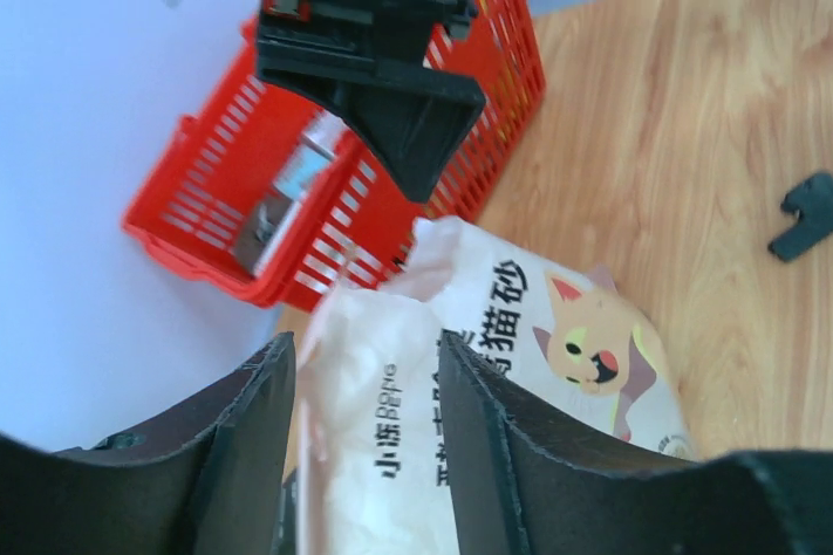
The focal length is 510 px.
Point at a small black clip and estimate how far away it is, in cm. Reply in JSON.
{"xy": [823, 204], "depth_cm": 39.6}
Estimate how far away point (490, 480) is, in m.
0.09
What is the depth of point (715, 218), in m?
0.45
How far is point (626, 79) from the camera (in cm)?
57.2
